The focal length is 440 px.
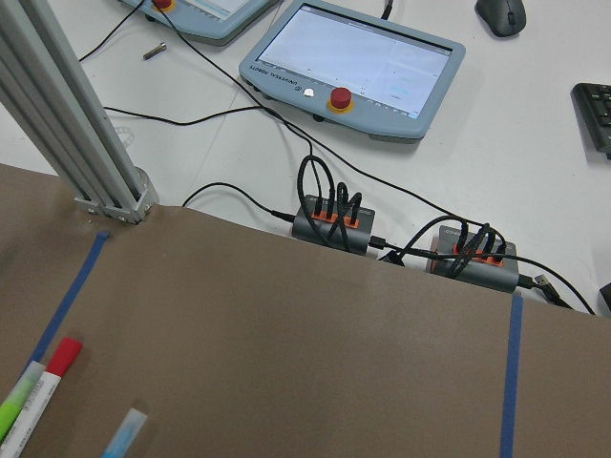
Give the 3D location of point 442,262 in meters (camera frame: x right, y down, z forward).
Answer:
(0.158, 0.041, 0.510)

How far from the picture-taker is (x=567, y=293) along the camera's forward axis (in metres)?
0.53

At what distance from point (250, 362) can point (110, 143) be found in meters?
0.22

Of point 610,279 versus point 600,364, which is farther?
point 610,279

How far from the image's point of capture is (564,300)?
1.730ft

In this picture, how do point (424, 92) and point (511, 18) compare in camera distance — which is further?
point (511, 18)

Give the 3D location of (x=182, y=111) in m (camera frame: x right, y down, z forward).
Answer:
(-0.186, -0.176, 0.666)

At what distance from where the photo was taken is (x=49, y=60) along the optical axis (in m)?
0.27

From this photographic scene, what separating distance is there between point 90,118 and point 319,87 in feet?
1.25

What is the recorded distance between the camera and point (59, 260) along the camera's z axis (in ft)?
1.40

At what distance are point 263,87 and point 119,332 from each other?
1.335ft

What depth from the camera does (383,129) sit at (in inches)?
23.98

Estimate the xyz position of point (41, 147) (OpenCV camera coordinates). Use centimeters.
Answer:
(-21.8, -6.6, 36.4)

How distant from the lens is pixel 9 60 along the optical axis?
27.4 cm

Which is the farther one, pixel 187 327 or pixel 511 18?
pixel 511 18

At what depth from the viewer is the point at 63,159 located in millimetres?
371

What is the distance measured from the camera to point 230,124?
65.5 cm

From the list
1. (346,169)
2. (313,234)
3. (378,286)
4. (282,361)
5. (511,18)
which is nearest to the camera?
(282,361)

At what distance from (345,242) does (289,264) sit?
0.244 ft

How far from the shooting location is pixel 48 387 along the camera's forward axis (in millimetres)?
362

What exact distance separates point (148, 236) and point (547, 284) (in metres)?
0.46

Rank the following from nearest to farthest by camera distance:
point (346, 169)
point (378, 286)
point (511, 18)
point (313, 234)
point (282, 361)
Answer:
point (282, 361), point (378, 286), point (313, 234), point (346, 169), point (511, 18)

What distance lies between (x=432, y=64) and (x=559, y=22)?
0.30 meters
